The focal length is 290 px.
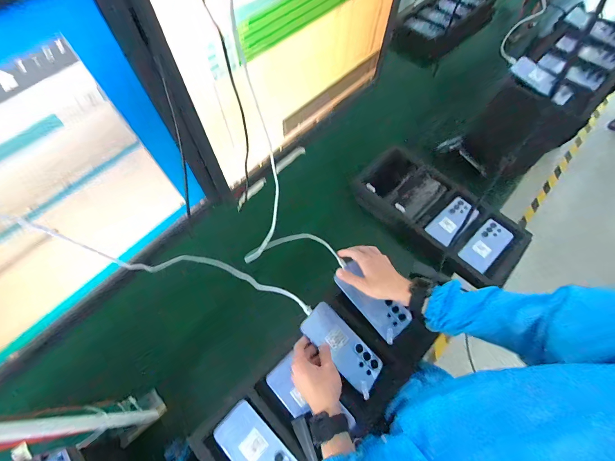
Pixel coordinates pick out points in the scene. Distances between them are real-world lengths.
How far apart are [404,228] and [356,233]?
174 millimetres

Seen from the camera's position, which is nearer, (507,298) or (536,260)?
(507,298)

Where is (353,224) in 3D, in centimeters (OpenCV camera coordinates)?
(15.5, -1.8, 97.1)

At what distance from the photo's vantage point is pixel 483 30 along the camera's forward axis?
1.13 metres

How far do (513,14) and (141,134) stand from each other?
4.360ft

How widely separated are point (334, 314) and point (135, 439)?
51.0cm

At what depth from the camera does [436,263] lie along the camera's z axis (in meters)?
0.81

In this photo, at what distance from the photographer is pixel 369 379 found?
53.5 centimetres

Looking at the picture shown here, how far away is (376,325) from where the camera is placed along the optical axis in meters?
0.59

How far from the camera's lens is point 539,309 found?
371mm

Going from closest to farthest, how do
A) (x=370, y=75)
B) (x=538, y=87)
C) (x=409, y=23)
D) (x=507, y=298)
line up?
(x=507, y=298) < (x=370, y=75) < (x=538, y=87) < (x=409, y=23)

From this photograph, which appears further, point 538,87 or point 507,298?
point 538,87

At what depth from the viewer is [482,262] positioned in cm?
76.9

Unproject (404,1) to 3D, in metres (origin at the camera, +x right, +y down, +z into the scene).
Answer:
(0.398, -0.940, 1.189)

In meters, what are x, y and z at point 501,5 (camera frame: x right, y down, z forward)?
(0.686, -0.797, 1.028)

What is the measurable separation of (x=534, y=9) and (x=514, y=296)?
1.07 metres

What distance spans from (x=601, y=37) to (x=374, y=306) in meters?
1.03

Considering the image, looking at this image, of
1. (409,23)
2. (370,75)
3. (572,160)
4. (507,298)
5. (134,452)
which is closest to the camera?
(507,298)

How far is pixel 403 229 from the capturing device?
2.808ft

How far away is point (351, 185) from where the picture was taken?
90.8 cm

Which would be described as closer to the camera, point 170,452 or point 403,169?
point 170,452

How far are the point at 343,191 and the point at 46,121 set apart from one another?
2.613ft

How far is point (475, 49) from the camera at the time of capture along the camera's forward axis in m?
1.20
